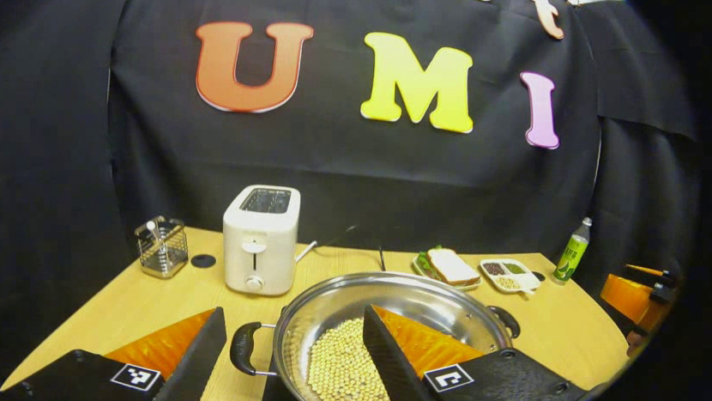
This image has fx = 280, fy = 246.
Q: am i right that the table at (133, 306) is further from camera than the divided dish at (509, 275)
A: no
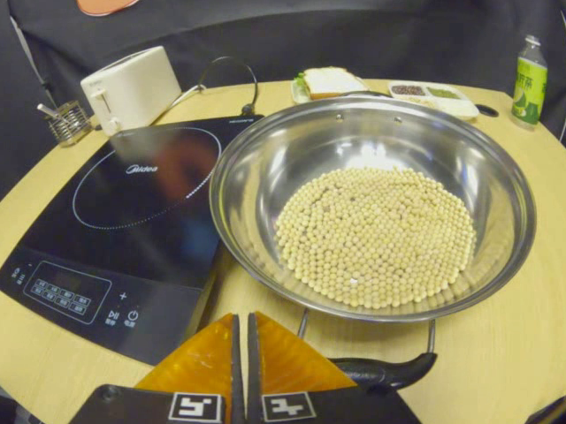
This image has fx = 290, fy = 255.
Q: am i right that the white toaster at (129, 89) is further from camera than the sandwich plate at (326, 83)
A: no
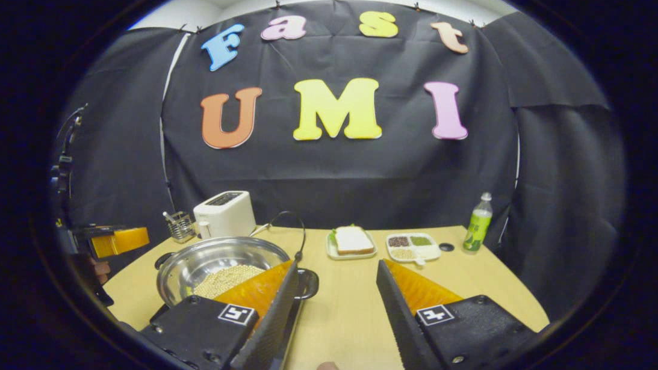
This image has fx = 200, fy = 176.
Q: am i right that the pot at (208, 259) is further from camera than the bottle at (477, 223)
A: no
